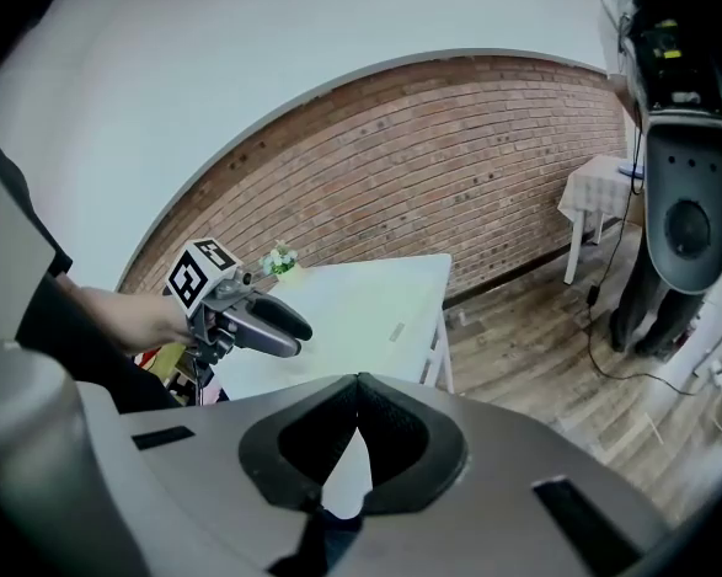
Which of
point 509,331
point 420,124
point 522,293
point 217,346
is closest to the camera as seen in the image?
point 217,346

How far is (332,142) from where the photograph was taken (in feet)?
2.360

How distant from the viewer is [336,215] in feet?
3.010

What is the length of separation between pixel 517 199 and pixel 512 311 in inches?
27.86

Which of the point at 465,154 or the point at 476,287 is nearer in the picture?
the point at 465,154

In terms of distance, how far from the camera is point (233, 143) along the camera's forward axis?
1.944 ft

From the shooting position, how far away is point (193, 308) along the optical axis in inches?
6.81

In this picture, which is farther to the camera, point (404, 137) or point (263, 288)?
point (263, 288)

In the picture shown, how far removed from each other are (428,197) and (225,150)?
102.0 centimetres

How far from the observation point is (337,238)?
3.228 feet

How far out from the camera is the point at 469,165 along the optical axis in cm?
78.4

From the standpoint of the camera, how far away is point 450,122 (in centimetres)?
66.8

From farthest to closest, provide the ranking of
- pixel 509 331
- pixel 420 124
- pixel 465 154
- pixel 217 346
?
pixel 509 331
pixel 465 154
pixel 420 124
pixel 217 346

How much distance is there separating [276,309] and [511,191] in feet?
4.331

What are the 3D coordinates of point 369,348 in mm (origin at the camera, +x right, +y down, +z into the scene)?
(15, 103, 309)

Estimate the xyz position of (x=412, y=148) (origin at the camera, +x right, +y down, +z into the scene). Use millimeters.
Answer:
(250, -670, 746)

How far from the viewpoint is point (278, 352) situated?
211 millimetres

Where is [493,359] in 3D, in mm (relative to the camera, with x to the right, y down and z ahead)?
(735, 399, 874)

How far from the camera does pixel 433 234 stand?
3.266 ft

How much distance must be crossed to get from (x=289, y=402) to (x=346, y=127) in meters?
0.996

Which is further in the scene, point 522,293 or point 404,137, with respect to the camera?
point 522,293

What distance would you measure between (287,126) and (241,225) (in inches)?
22.55

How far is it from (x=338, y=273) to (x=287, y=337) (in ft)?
1.646
